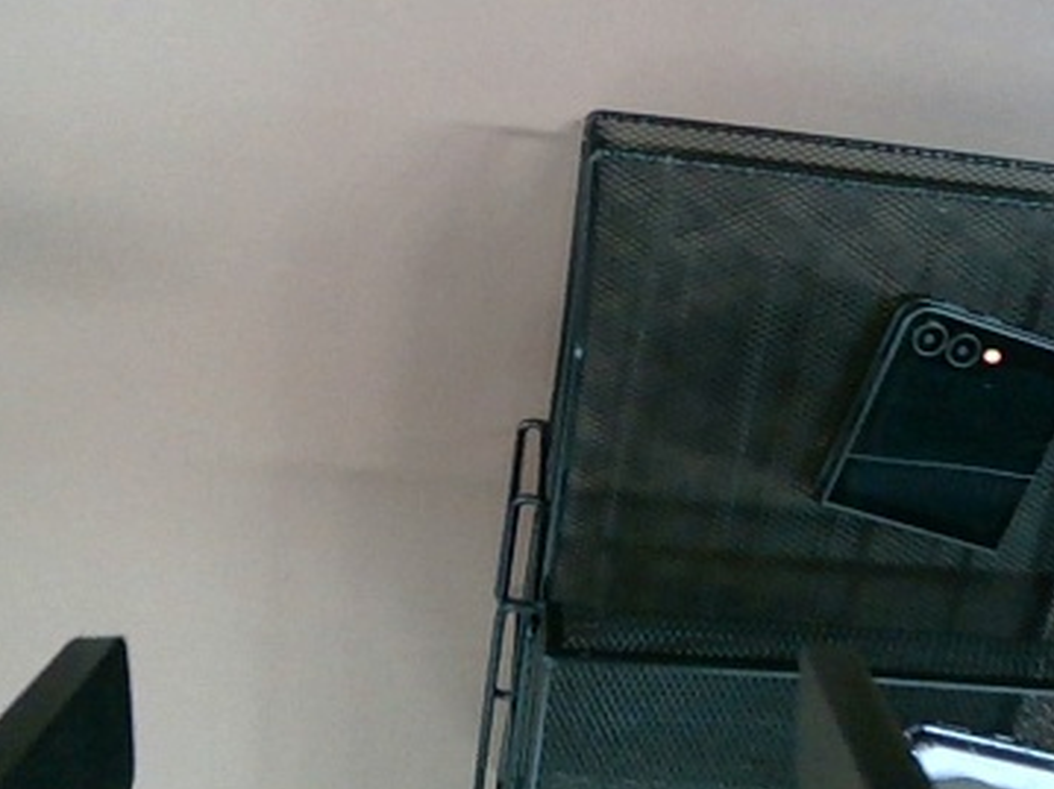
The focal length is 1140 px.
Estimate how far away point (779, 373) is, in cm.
48.1
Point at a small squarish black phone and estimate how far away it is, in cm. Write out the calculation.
Location: (946, 429)
Endpoints: (910, 523), (999, 325)
Apparent size = sqrt((999 - 910)^2 + (523 - 325)^2) = 217 px
Real size: about 8.3 cm
Distance from the camera = focal length * real size / apparent size = 1140 * 8.3 / 217 = 43.6 cm
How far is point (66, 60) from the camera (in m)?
0.434
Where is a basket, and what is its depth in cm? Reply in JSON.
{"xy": [779, 288], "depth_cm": 46.9}
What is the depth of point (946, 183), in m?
0.457
